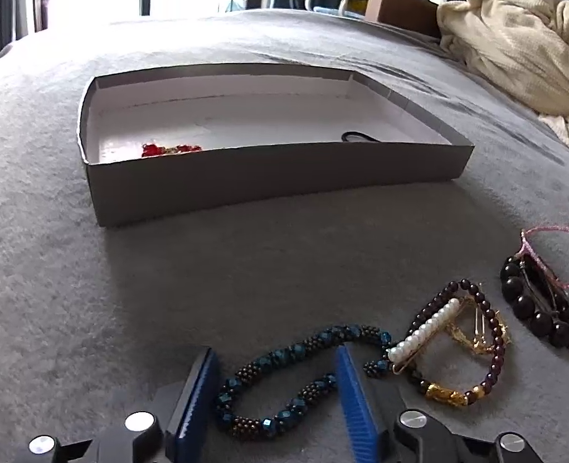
Question: If I'm looking through this camera, how far away is the spot at pixel [497, 144] (cm)? A rough figure will do. Don't use digits.
Answer: Forty centimetres.

Question: Point to the shallow grey box. If it isn't there, say "n/a".
Answer: [279, 182]

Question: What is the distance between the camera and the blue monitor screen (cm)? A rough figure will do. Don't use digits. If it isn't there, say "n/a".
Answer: n/a

Question: Of the two, the spot at pixel [400, 35] and the spot at pixel [457, 254], which is closest to the camera?
Answer: The spot at pixel [457, 254].

